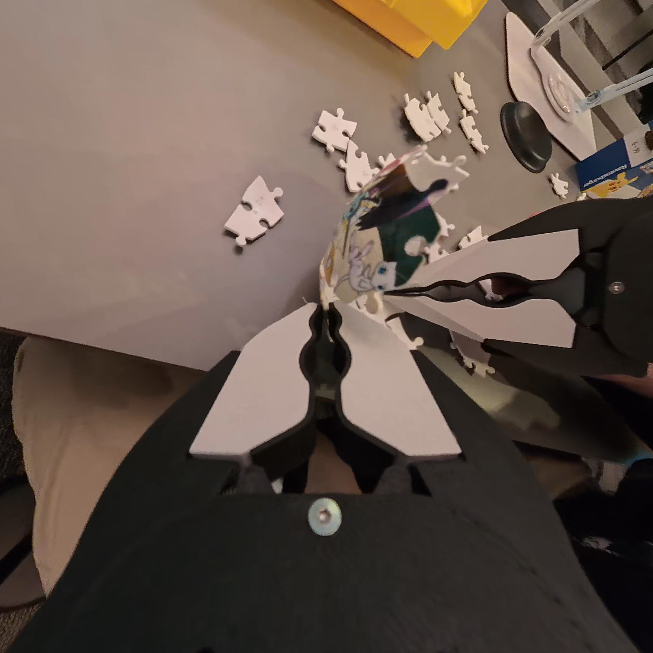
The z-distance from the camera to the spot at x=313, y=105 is 193 millimeters.
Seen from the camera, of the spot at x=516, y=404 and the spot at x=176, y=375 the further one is the spot at x=516, y=404.
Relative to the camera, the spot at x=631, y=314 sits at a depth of 133 millimeters.
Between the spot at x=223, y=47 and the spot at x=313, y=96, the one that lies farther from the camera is the spot at x=313, y=96.
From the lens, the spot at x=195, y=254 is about 140 millimeters away.
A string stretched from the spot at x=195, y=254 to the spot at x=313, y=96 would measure 150 millimeters.
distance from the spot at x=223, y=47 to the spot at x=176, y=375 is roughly 202 millimeters
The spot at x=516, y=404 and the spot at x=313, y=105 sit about 283 millimeters from each other.
